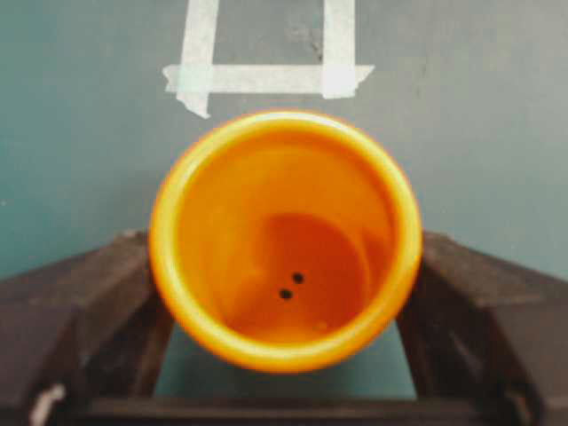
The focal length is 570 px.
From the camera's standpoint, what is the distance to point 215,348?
0.332 feet

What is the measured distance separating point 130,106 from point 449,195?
0.108 m

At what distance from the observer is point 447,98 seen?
187 mm

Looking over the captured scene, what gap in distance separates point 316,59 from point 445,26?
0.160 ft

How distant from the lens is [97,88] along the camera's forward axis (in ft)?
0.642

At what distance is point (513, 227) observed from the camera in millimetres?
166

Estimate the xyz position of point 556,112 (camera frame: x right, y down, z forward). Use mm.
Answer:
(92, -32, 183)

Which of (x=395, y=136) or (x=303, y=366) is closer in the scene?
(x=303, y=366)

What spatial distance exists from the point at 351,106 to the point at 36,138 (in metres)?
0.105

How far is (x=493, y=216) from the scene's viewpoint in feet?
0.550

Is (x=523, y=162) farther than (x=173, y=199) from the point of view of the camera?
Yes

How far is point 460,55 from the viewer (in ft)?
0.637

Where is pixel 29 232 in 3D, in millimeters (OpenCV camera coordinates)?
(-74, 7, 172)

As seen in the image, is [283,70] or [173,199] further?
[283,70]

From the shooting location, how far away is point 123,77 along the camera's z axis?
197mm

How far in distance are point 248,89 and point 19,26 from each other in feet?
0.310

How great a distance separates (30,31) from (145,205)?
0.091m

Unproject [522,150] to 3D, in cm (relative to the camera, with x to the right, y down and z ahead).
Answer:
(7.8, -1.9, 17.7)

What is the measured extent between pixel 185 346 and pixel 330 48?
0.112 m

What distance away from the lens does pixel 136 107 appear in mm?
191

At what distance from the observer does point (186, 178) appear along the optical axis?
0.373ft
